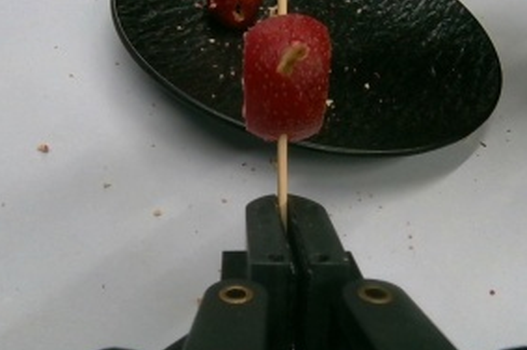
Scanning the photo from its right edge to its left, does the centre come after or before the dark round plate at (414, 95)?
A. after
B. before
A
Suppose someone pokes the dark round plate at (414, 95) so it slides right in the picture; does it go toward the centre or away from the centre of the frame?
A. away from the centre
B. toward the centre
A
